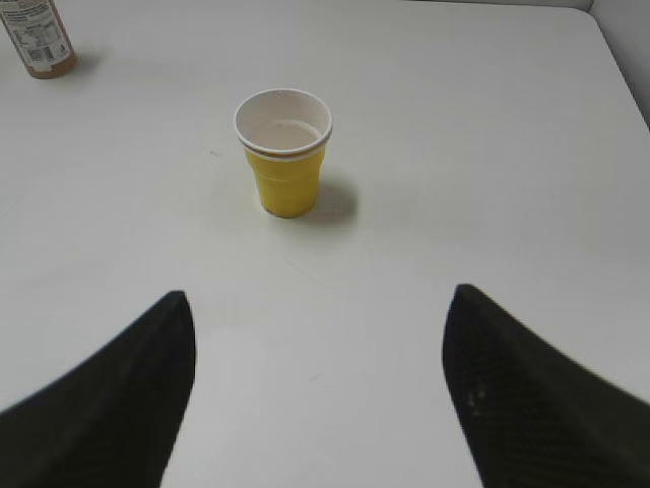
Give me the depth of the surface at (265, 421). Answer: I'd say 12.0 inches.
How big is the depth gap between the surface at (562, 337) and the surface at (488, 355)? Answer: My estimate is 9.6 inches.
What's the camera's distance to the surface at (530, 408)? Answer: Close to 3.2 inches.
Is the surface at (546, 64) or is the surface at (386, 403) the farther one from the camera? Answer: Probably the surface at (546, 64).
